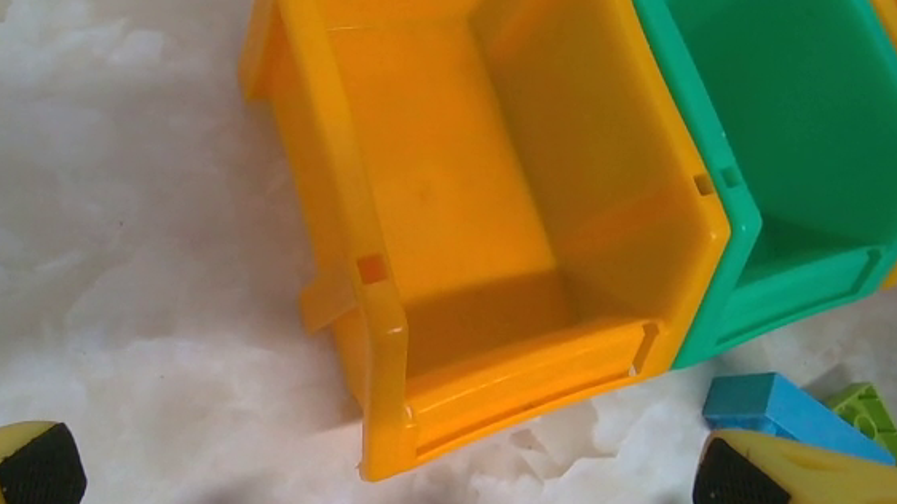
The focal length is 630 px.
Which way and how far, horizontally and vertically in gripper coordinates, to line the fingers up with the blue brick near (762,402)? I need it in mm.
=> right: 146, down: 94
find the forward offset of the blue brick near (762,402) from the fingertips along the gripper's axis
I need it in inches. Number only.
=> 4.7
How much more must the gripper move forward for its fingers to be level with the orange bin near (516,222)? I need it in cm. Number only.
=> 16.7
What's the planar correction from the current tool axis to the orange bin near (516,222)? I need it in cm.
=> right: 5.4, down: 4.0
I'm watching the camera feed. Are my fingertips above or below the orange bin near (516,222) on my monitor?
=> below
